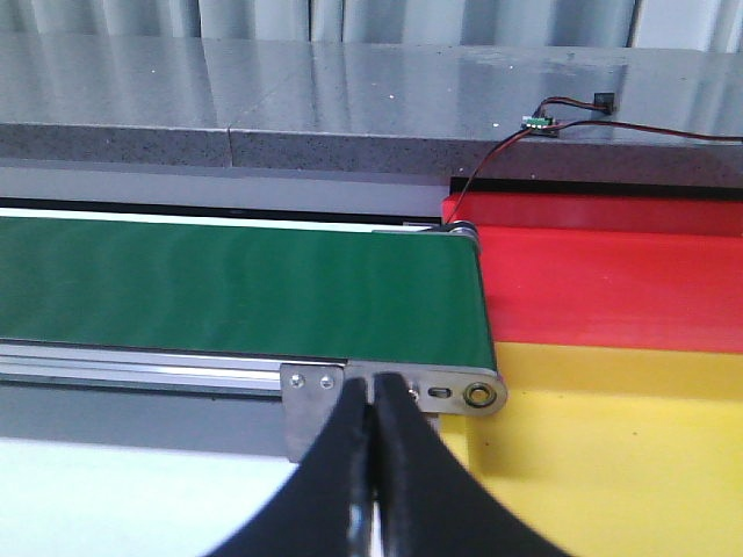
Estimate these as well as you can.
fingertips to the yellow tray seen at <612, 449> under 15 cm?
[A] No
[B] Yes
A

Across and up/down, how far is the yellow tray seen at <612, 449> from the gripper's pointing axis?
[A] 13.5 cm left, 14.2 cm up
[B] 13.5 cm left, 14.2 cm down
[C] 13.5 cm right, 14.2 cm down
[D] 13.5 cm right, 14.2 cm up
C

